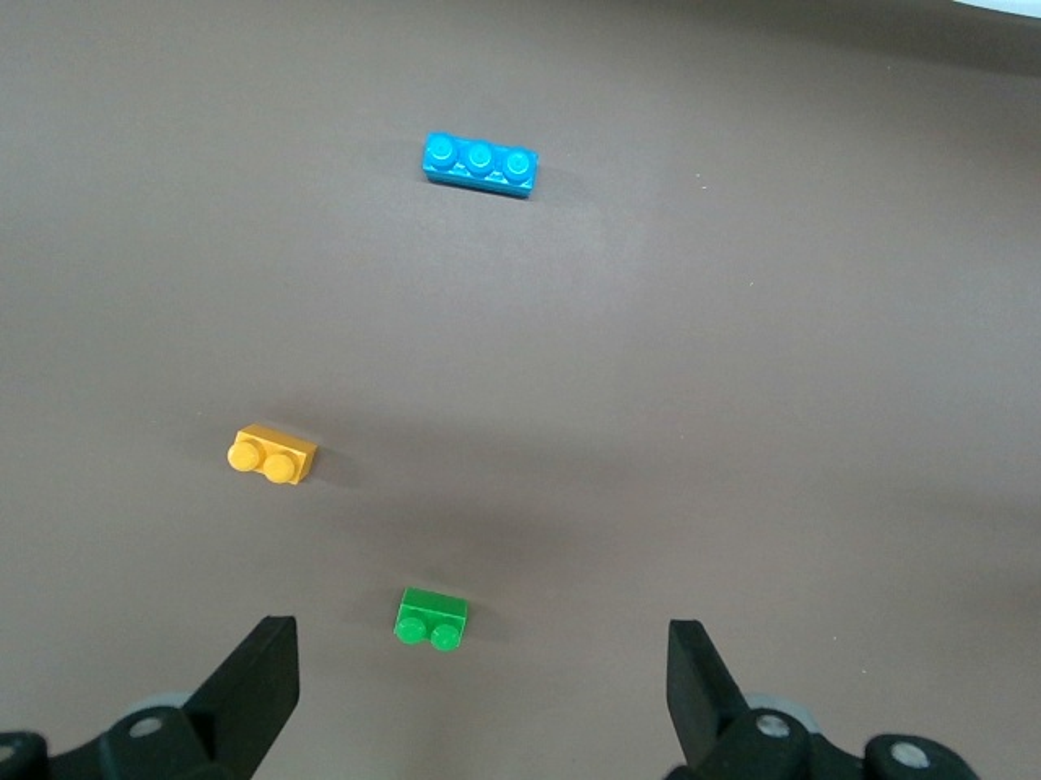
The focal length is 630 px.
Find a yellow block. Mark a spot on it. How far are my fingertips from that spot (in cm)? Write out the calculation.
Where the fingertips would meet: pixel (486, 634), depth ≈ 16.4 cm
Yellow block: pixel (274, 455), depth ≈ 54.5 cm
Forward = object depth - fingertip depth = 54.5 - 16.4 = 38.1 cm
Right of the fingertips ≈ -20.8 cm
Down from the fingertips ≈ -1.1 cm
Total distance = sqrt(forward^2 + right^2 + down^2) = sqrt(38.1^2 + (-20.8)^2 + (-1.1)^2) = 43.4 cm
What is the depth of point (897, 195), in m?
0.60
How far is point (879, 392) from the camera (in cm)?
62.9
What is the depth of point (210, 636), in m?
0.61
